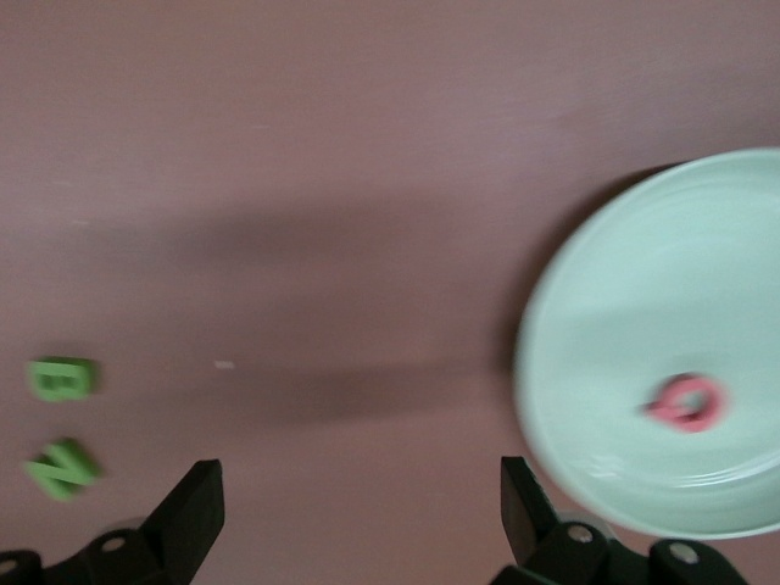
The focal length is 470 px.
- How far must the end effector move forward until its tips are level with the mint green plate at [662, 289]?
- 80 mm
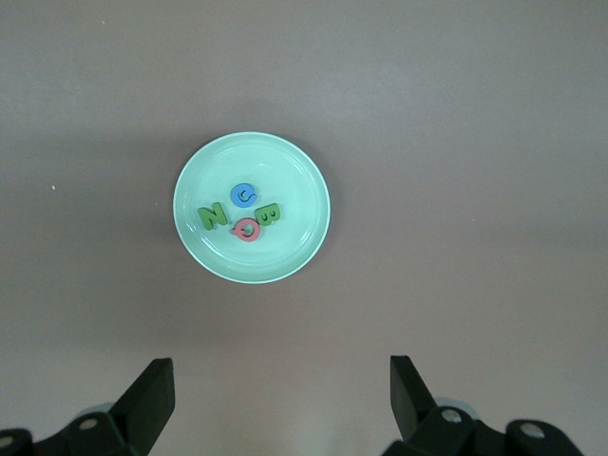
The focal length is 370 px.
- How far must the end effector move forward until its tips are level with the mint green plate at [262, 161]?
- 320 mm
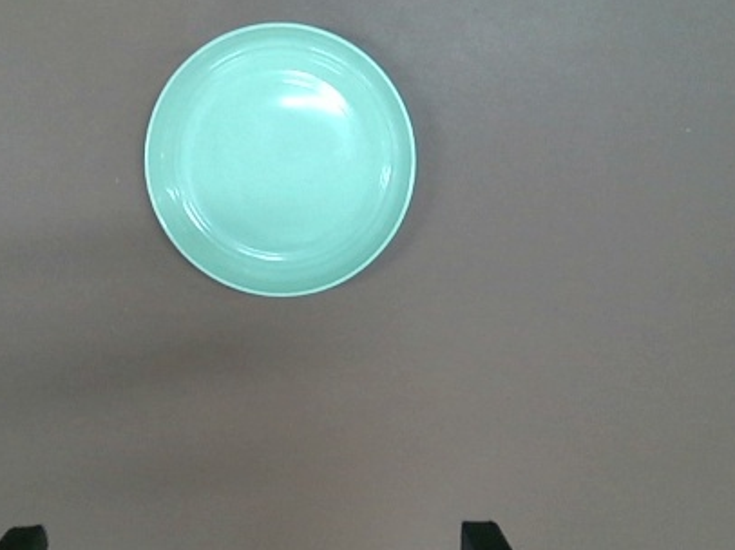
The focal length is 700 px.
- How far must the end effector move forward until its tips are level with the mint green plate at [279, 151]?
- 381 mm
